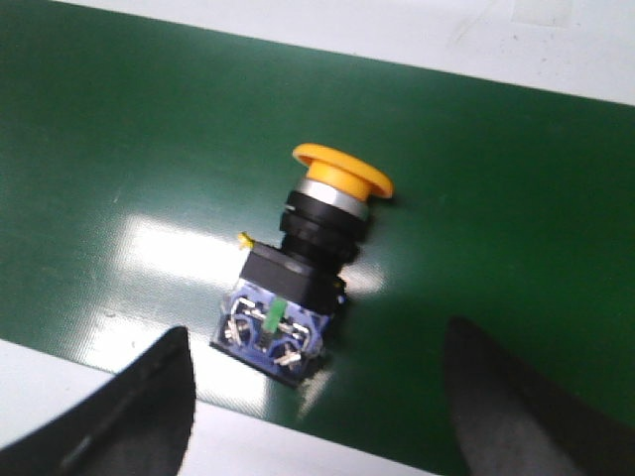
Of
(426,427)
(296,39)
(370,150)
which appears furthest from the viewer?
(296,39)

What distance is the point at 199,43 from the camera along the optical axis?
218 mm

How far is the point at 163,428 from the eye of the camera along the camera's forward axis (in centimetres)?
9.2

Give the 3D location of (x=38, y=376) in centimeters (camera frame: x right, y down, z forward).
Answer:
(-11.6, 6.3, 20.7)

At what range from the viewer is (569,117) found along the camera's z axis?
0.641ft

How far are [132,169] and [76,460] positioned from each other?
164 mm

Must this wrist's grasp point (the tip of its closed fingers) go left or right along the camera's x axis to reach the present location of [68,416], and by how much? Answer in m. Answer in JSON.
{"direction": "left", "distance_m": 0.041}

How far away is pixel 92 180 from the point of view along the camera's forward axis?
212 mm

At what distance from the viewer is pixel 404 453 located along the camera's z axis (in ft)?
0.59

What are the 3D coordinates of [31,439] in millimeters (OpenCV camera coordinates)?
(-41, 31, 70)

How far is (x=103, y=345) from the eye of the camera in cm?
19.9

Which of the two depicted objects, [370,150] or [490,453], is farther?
[370,150]

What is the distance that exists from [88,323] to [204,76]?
0.378 feet

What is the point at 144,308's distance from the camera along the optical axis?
0.656 ft

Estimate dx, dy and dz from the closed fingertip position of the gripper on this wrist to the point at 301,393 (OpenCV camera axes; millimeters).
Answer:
(-8, 32, 71)

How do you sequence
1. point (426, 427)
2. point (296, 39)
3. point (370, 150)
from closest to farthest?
1. point (426, 427)
2. point (370, 150)
3. point (296, 39)

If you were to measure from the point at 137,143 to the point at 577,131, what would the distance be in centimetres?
18.2

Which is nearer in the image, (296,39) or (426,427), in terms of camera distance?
(426,427)

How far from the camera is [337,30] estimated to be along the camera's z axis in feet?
0.83

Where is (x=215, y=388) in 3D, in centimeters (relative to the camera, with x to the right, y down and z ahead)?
(-3.8, 6.3, 19.1)

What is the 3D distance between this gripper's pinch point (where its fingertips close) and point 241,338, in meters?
0.05

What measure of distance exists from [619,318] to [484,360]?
0.12 metres

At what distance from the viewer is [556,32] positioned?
262 millimetres

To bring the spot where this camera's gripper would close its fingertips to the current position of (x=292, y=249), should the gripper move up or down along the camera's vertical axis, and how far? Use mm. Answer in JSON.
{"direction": "up", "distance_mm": 24}

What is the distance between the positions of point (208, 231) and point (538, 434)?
6.11 inches

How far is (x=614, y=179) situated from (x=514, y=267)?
0.05 meters

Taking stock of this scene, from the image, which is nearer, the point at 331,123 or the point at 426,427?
the point at 426,427
